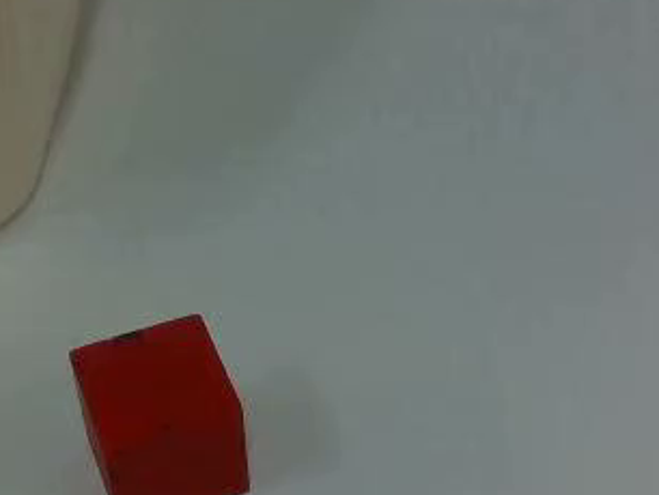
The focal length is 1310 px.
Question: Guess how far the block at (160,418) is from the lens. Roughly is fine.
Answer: 41 centimeters.

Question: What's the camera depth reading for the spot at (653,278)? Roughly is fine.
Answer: 54 centimeters.

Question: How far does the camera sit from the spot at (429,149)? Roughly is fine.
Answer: 60 centimeters.

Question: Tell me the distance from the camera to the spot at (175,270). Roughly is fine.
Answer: 55 centimeters.

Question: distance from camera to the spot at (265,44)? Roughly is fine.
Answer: 67 centimeters.

